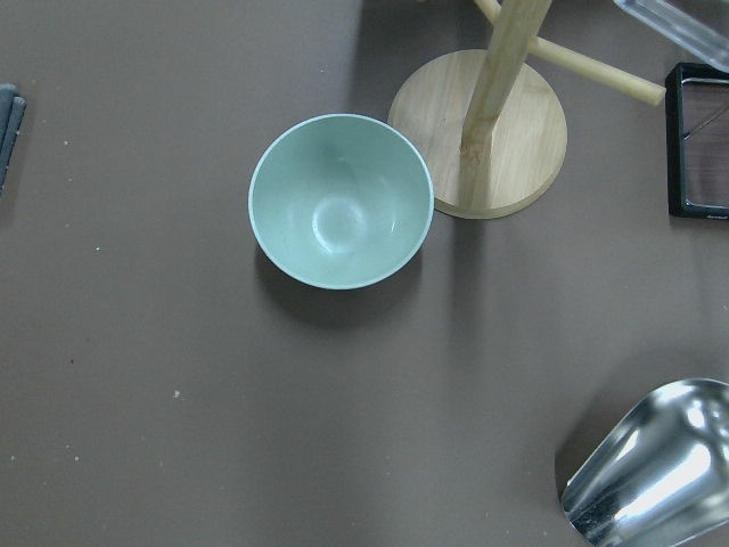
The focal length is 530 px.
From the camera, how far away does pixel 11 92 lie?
45.5 centimetres

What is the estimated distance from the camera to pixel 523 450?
39.6 cm

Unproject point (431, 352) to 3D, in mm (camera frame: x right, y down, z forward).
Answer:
(51, 63, 412)

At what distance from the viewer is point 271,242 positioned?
386 mm

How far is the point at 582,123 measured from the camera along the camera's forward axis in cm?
45.1

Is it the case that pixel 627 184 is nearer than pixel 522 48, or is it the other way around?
pixel 522 48

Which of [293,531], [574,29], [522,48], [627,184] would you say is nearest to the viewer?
[522,48]

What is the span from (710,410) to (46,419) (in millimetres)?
495

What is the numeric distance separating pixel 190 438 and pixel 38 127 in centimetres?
30.2

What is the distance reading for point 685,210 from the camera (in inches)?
16.57

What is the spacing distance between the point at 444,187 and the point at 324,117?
0.112 meters

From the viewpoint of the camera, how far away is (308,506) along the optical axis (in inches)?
15.36

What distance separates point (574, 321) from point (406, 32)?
0.291 metres

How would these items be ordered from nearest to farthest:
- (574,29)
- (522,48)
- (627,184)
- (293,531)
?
(522,48) → (293,531) → (627,184) → (574,29)

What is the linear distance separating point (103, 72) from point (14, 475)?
34.3 cm

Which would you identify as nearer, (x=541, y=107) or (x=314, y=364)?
(x=314, y=364)

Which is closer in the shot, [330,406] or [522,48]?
[522,48]

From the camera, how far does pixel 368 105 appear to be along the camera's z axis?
1.503 ft

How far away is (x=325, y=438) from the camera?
400 mm

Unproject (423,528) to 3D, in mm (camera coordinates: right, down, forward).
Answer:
(42, 188, 386)

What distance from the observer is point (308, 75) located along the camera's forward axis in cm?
46.5

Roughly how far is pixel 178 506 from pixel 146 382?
0.315ft

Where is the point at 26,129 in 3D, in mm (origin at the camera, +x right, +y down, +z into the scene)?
(-297, -125, 460)
